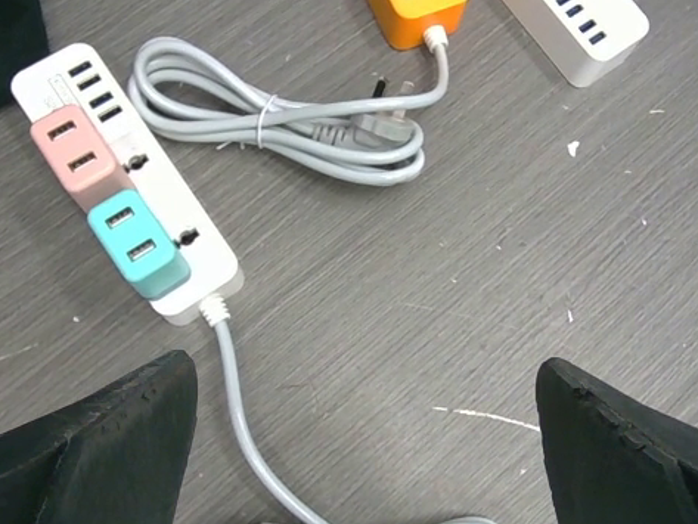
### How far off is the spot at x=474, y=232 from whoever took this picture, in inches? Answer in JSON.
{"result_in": 14.8}

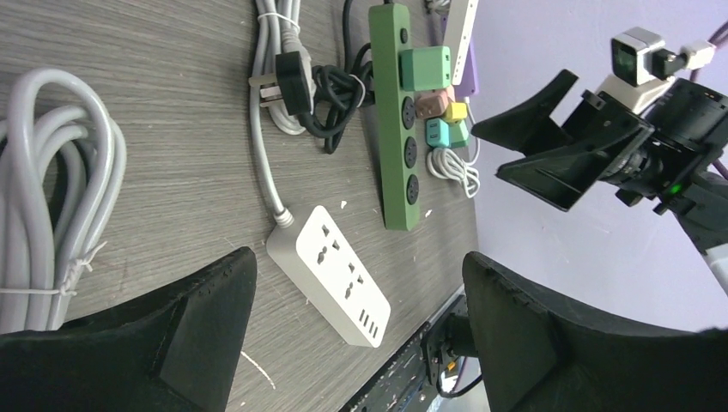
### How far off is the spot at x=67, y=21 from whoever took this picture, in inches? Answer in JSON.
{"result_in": 7.2}

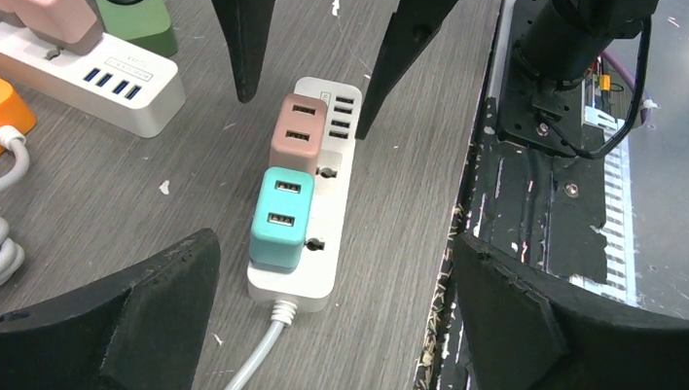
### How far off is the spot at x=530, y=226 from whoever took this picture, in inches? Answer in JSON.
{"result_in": 12.1}

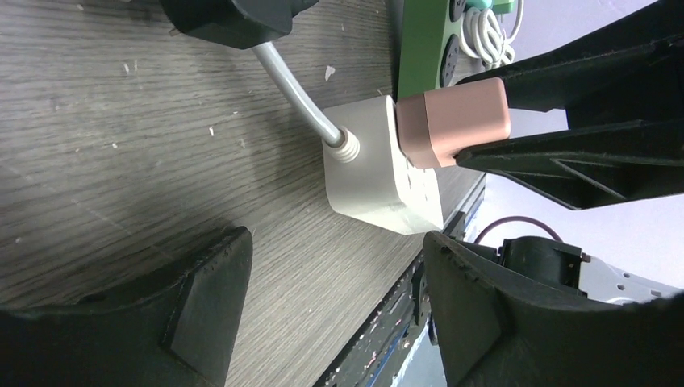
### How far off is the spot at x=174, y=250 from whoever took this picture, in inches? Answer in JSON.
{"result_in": 4.9}

